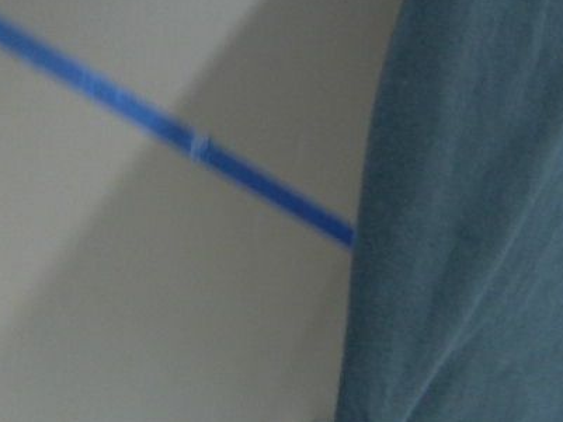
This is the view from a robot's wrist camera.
Input: How much distance lies between the spot at pixel x=257, y=387 and the spot at pixel x=271, y=125, point to point?
[1] 6.7 cm
[2] 11.4 cm
Output: [2]
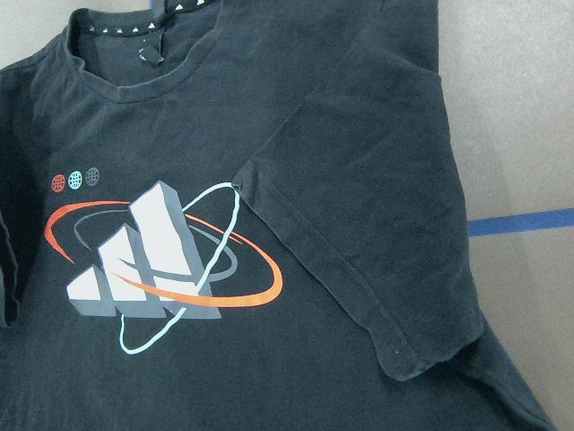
Input: How much distance lies between the spot at pixel x=17, y=21 and the spot at pixel x=60, y=165, point to point?
[1] 31.4 cm
[2] 21.0 cm
[3] 14.0 cm
Output: [2]
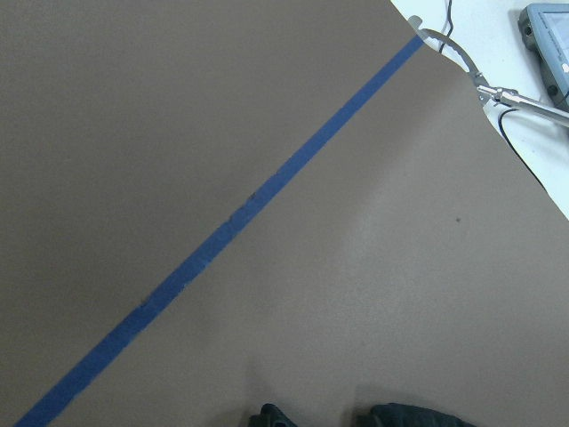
Input: How much distance lies between the spot at pixel x=54, y=359 and the spot at pixel x=196, y=117, point to point?
[1] 14.2 cm
[2] 8.2 cm
[3] 2.7 cm
[4] 4.7 cm
Output: [1]
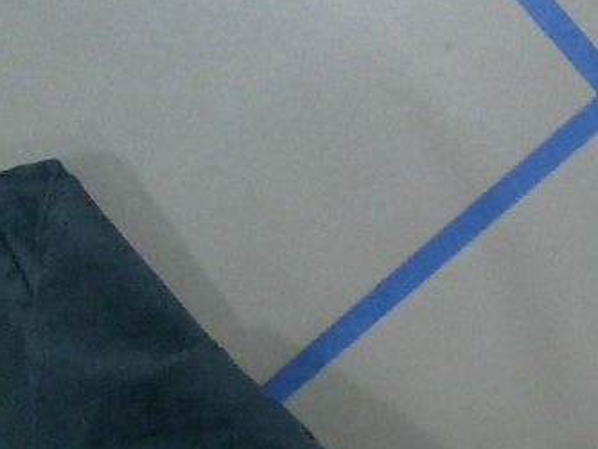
Input: How much distance lies between the spot at pixel x=27, y=223 and the spot at pixel x=361, y=149, point to point?
[1] 3.4 cm
[2] 7.6 cm
[3] 11.2 cm
[4] 5.1 cm
Output: [3]
